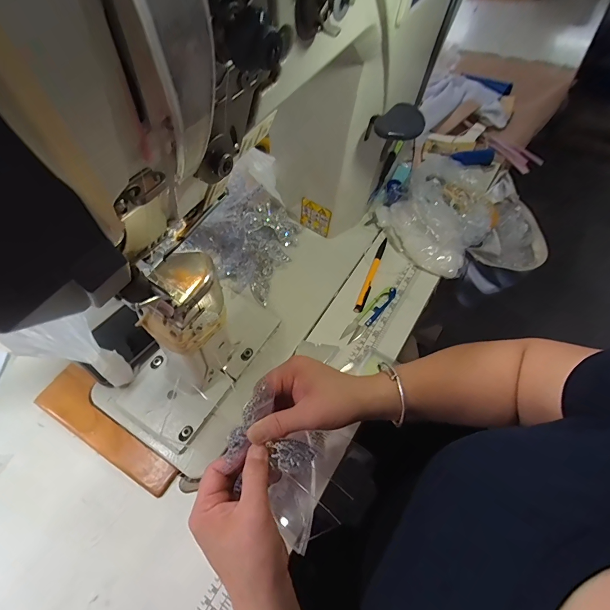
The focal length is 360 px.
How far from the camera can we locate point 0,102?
10.4 cm

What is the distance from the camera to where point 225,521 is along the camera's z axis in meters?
0.27

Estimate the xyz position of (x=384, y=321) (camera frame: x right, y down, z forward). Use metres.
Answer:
(0.108, 0.022, 0.486)

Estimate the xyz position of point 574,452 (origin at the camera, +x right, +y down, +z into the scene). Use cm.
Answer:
(17.9, 9.8, 23.7)

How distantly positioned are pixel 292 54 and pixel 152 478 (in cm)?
41.1

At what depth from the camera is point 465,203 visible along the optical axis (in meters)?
0.56

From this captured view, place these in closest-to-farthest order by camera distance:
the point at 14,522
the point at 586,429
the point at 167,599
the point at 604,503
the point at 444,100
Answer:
1. the point at 604,503
2. the point at 586,429
3. the point at 167,599
4. the point at 14,522
5. the point at 444,100

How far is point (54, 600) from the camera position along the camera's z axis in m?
0.34

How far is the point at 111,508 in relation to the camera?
382 mm

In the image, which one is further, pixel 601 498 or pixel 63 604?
pixel 63 604

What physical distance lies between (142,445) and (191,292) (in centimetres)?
21.7

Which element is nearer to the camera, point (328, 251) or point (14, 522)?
point (14, 522)

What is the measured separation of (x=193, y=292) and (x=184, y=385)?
0.567 feet

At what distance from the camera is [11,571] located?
1.183 feet

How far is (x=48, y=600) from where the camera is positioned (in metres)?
0.34

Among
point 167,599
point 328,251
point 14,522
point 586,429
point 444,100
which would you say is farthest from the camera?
point 444,100

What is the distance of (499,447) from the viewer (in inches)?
11.24

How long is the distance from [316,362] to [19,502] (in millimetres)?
367

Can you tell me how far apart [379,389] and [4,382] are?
47.6cm

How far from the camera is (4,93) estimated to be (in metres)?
0.10

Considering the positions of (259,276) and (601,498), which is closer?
(601,498)

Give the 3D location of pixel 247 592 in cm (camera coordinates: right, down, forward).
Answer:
(-4.1, 20.6, 25.7)

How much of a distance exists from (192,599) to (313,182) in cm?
48.1
